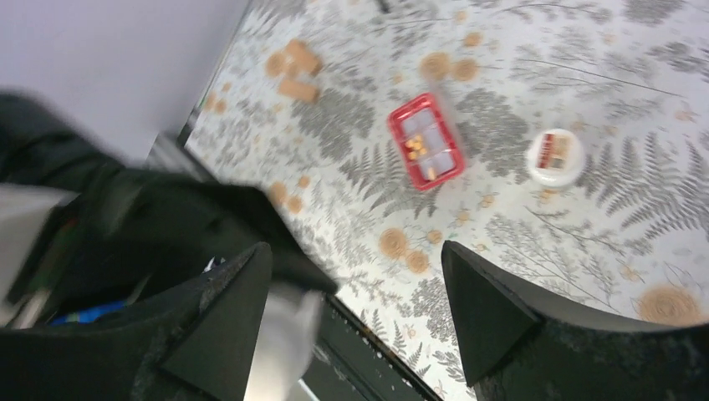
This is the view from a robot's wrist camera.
Input: The red pill tray located at (444, 156) sideways from the fingers: how far?
Output: 10.8 centimeters right.
Input: Tool tip moves 60 centimeters along its heading. Still short of the red pill tray located at (444, 156) afterwards?
Output: No.
